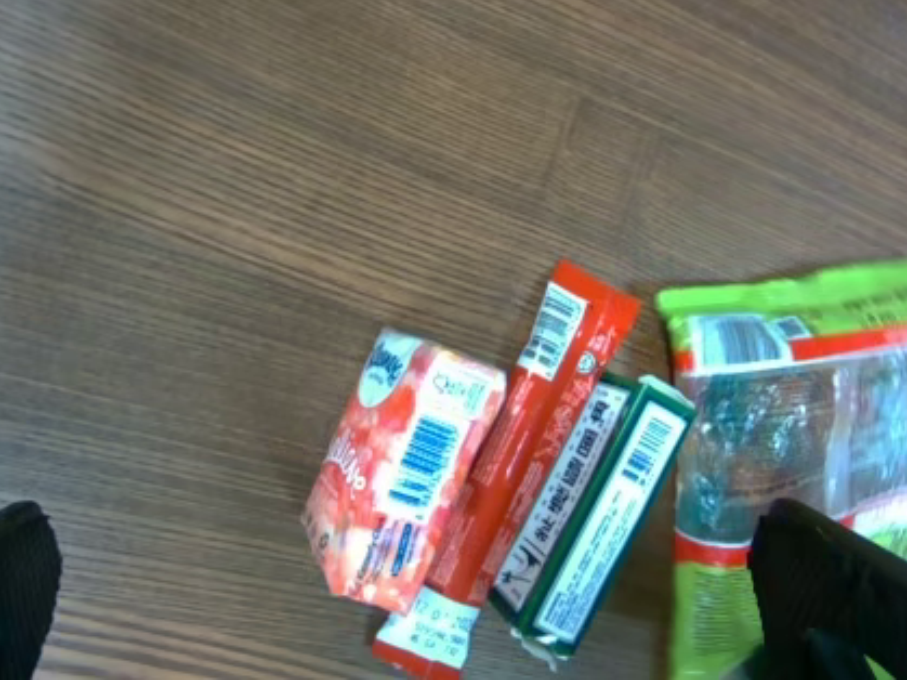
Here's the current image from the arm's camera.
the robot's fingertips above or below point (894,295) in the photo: below
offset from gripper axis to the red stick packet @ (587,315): 65 mm to the right, 47 mm down
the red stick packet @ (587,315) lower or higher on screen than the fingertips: higher
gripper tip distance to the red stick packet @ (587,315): 173 mm
